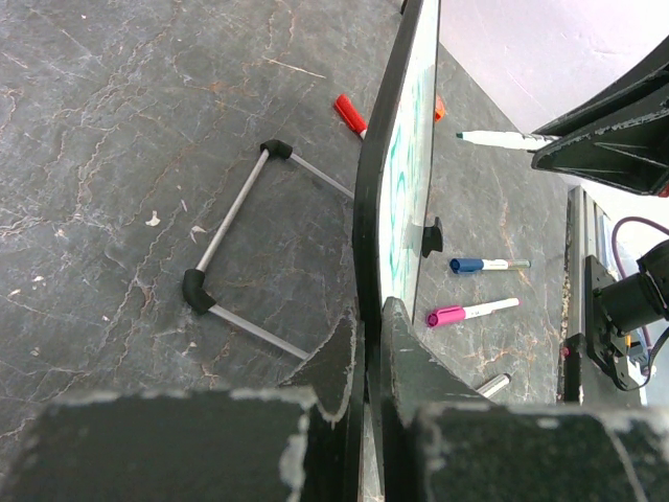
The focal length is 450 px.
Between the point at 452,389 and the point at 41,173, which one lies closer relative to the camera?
the point at 452,389

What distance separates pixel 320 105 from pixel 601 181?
0.251 metres

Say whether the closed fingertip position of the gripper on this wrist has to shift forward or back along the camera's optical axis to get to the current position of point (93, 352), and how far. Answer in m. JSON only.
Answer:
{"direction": "forward", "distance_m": 0.069}

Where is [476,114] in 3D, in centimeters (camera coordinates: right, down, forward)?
(20.8, -20.0, 64.6)

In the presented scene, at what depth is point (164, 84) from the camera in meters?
0.324

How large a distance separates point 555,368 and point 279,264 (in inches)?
12.21

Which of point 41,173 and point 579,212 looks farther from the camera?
point 579,212

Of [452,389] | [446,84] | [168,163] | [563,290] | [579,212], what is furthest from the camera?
[579,212]

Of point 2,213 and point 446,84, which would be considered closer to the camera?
point 2,213

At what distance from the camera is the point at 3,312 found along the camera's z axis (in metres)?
0.208

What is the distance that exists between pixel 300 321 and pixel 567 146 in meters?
0.197

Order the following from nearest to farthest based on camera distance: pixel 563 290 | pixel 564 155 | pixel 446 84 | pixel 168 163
1. pixel 564 155
2. pixel 168 163
3. pixel 563 290
4. pixel 446 84

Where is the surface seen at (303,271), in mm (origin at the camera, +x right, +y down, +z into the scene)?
(-20, 14, 312)

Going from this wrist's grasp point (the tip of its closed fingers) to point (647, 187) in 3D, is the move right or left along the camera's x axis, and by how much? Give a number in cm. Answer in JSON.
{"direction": "right", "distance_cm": 18.7}

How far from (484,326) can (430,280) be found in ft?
0.231

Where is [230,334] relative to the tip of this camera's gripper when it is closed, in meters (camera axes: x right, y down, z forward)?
(-0.071, 0.028, 0.111)

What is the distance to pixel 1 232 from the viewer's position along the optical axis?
22.2cm

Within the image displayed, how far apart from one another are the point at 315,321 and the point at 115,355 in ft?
0.382

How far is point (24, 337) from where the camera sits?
8.15 inches

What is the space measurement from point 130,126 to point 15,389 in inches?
6.41

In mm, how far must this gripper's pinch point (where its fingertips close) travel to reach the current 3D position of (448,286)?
267

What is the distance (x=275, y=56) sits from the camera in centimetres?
41.8

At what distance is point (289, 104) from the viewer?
0.393 m

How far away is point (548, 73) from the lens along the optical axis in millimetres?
685

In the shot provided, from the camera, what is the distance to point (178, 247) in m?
0.268

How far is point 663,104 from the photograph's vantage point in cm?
23.2

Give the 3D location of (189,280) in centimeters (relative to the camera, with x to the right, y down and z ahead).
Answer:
(-7.8, 1.6, 25.8)
